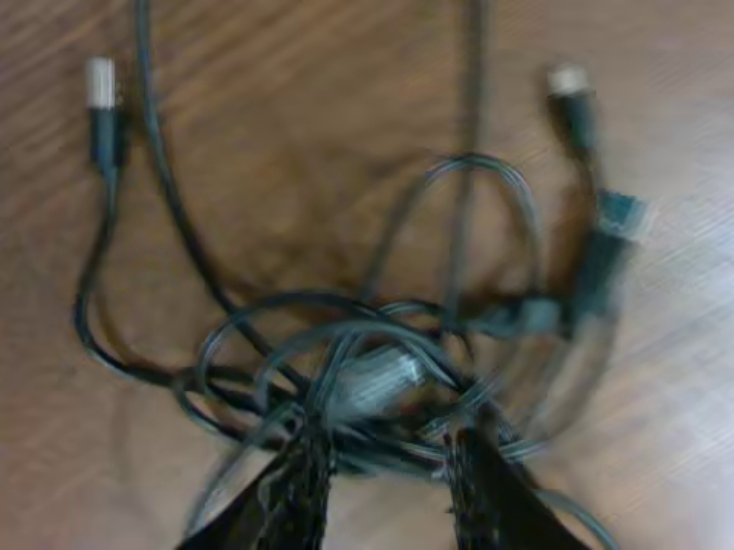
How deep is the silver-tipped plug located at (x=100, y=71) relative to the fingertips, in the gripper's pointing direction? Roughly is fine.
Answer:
I'd say 0.09 m.
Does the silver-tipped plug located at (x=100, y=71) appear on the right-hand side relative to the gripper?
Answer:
No.
